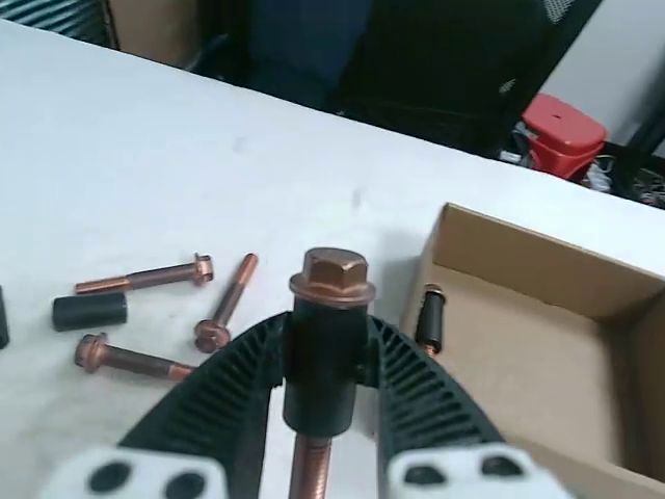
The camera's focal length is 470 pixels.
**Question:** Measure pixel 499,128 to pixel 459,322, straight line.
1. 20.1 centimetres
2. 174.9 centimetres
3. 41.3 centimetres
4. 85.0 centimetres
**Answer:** 3.

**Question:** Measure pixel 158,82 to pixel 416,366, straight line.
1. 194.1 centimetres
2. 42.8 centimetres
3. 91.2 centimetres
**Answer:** 2.

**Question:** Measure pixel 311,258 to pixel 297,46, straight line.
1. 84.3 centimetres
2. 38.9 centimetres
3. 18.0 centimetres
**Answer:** 2.

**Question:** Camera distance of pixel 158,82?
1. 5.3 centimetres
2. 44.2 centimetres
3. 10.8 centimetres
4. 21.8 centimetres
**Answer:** 2.

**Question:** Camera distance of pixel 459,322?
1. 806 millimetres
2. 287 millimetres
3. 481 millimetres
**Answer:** 2.

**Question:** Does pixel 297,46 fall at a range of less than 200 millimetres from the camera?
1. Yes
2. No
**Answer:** 2.

